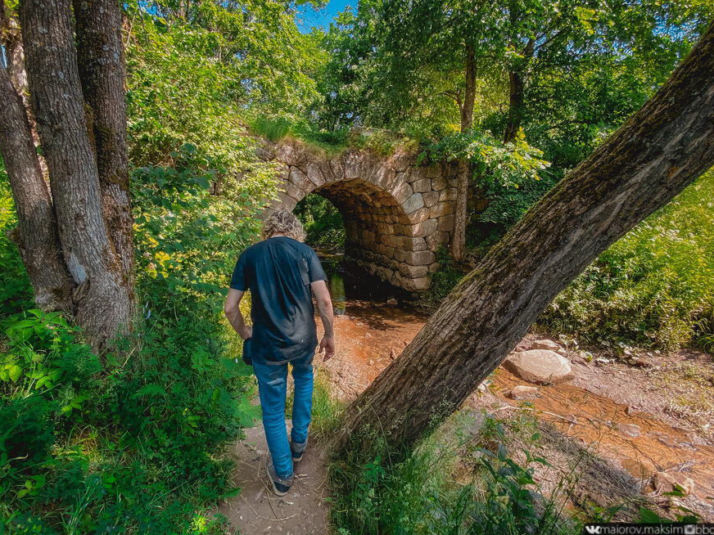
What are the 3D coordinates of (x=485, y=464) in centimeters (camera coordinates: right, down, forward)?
(51, 79, 131)

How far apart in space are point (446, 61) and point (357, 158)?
6.79ft

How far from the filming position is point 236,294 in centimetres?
168

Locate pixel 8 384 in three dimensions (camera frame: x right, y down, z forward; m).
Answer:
(-1.68, 0.56, 1.53)

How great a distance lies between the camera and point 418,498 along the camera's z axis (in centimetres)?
152

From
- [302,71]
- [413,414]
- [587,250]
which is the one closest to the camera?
[587,250]

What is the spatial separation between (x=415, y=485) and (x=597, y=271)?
412cm

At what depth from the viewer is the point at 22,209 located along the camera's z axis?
5.41 feet

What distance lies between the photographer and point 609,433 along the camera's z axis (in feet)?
8.77

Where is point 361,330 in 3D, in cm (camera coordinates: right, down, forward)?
(6, 101, 517)

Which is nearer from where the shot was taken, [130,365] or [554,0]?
[130,365]

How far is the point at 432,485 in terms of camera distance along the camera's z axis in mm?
1592

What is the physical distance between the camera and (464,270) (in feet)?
19.7

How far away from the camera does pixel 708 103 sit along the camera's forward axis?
3.67 ft

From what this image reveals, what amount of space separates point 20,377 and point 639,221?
288cm

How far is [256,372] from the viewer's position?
1.69 m

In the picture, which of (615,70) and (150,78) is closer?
(150,78)

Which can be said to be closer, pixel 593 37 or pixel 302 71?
pixel 593 37

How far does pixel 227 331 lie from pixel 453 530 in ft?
8.27

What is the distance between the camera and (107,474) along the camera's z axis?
53.6 inches

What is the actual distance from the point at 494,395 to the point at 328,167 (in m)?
3.79

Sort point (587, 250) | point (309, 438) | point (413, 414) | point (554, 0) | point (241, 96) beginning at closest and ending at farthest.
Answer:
1. point (587, 250)
2. point (413, 414)
3. point (309, 438)
4. point (554, 0)
5. point (241, 96)

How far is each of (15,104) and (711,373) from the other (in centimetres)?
575
